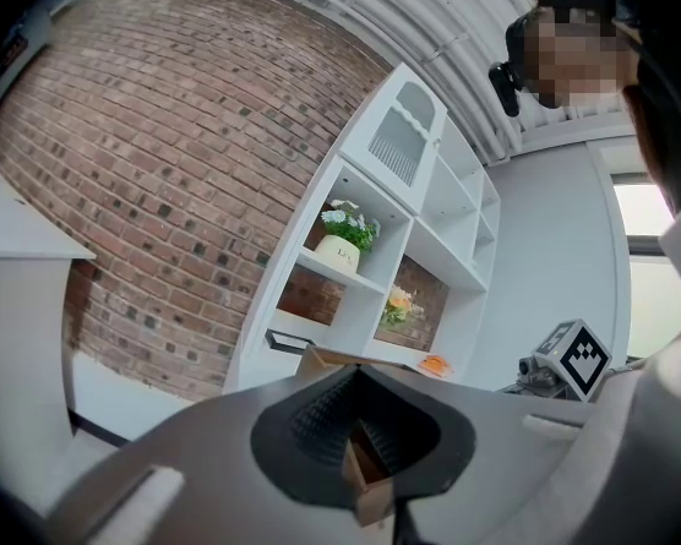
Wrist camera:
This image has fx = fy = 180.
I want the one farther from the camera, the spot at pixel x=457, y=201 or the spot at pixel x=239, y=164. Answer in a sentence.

Of the spot at pixel x=457, y=201 and the spot at pixel x=239, y=164, the one with the larger depth is the spot at pixel x=457, y=201.

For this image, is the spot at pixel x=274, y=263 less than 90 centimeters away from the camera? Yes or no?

yes

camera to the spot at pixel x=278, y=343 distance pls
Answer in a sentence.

Looking through the camera, the spot at pixel x=278, y=343 is about 44.4 centimeters away.

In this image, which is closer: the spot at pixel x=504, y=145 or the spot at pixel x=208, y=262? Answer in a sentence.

Measured from the camera, the closer of the spot at pixel x=504, y=145 and the spot at pixel x=208, y=262 is the spot at pixel x=208, y=262.

